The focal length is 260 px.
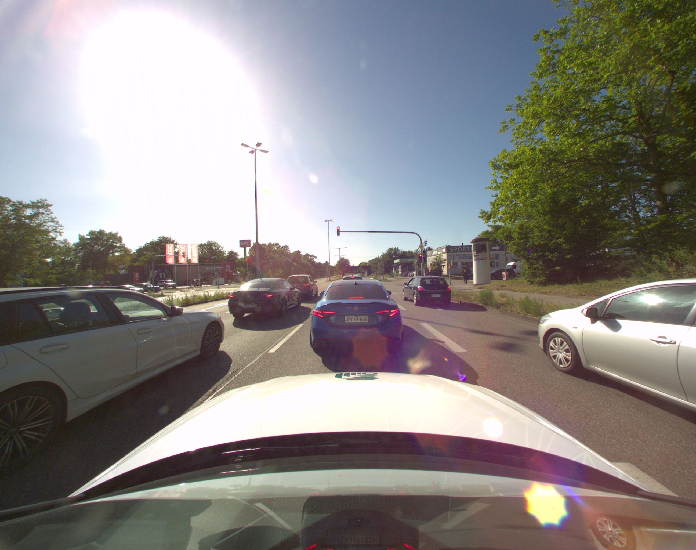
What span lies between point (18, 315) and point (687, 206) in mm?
17705

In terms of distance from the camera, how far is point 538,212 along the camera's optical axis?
47.0ft

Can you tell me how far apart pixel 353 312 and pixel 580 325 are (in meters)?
3.36

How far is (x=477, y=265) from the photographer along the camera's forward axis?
22402 millimetres

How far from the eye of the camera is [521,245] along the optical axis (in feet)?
51.7

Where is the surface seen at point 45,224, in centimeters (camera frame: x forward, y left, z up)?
(2197, 2594, 403)

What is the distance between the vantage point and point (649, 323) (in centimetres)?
286

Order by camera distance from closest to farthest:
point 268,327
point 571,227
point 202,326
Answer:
point 202,326
point 268,327
point 571,227

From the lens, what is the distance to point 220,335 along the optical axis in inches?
205

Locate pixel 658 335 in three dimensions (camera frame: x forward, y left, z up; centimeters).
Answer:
(274, -322, -65)

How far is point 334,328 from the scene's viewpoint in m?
4.71

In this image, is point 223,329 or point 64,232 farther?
point 64,232

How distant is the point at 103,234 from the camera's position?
7521 cm

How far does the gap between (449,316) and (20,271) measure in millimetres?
31405

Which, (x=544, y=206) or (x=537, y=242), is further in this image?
(x=544, y=206)

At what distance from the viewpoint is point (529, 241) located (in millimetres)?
17209

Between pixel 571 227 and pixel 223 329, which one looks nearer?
pixel 223 329

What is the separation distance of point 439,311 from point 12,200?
106ft

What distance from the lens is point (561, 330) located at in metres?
4.22

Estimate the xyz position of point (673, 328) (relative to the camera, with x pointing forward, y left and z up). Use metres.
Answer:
(2.60, -3.20, -0.54)

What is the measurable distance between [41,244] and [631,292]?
117ft

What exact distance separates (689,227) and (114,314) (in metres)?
15.2

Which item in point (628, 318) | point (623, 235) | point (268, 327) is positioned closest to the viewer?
point (628, 318)
